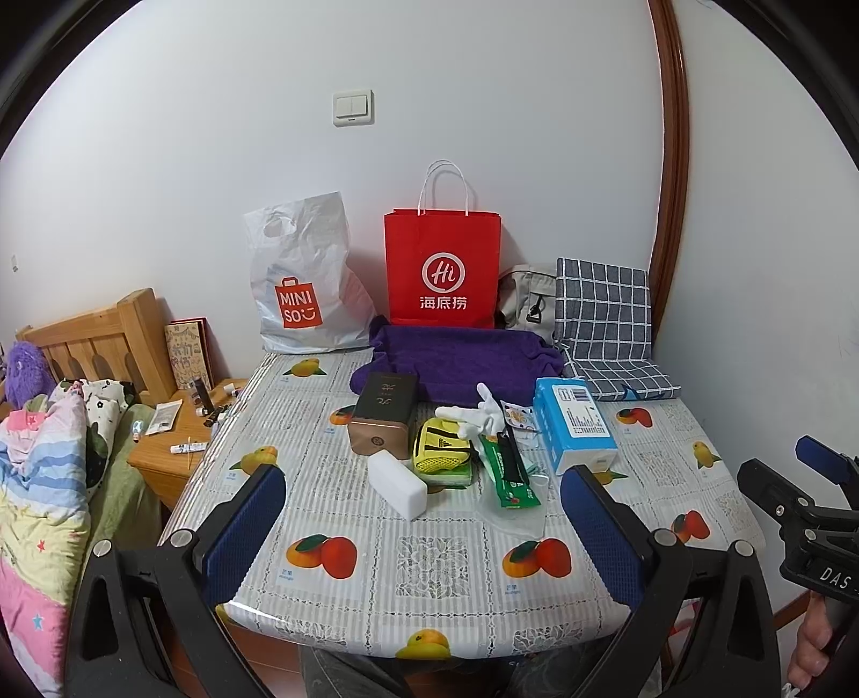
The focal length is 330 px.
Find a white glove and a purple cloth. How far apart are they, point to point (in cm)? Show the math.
White glove: pixel (484, 420), depth ≈ 46.5 cm
Purple cloth: pixel (449, 360), depth ≈ 65.4 cm
Difference across the image ≈ 10.1 cm
Depth difference = 65.4 − 46.5 = 18.9 cm
Distance = √(difference across the image² + depth difference²) = √(10.1² + 18.9²) = 21.4 cm
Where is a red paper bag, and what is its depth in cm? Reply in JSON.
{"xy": [439, 255], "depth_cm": 61.8}
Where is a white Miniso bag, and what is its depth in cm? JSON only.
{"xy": [314, 306], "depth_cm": 58.4}
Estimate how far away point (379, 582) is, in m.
0.300
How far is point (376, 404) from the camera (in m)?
0.451
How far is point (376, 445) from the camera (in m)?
0.440
